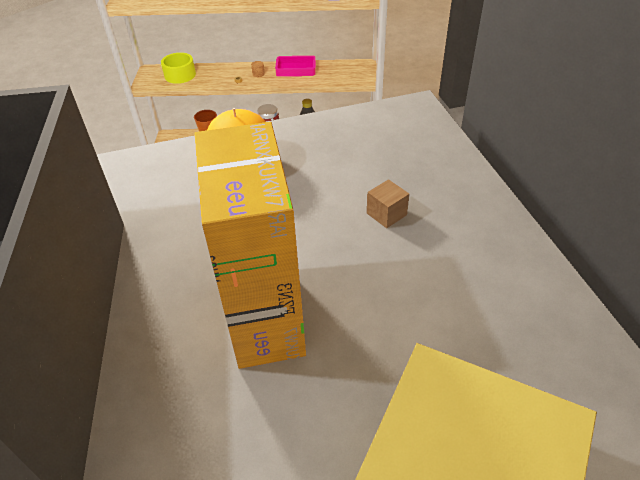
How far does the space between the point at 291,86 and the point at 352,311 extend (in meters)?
1.195

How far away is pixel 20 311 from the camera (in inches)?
13.98

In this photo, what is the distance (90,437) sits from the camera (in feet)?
1.465

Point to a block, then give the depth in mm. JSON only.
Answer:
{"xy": [387, 203], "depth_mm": 578}

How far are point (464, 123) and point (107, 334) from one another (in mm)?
586

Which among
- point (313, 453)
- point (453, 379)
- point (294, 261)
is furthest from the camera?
point (313, 453)

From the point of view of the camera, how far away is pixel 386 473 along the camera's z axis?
33.4 cm

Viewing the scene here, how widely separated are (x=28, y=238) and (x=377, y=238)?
328 mm

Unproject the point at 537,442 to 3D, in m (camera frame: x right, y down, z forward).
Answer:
(0.132, 0.123, 0.344)

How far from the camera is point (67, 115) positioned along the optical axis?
477mm

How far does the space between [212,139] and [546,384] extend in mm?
332

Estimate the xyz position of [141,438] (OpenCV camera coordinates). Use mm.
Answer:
(-140, 156, 445)

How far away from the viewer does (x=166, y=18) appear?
118.89 inches

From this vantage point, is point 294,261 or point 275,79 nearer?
point 294,261

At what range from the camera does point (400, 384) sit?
37.4 cm

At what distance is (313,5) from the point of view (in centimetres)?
142.6

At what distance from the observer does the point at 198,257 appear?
0.576 meters

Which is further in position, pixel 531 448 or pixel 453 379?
pixel 453 379
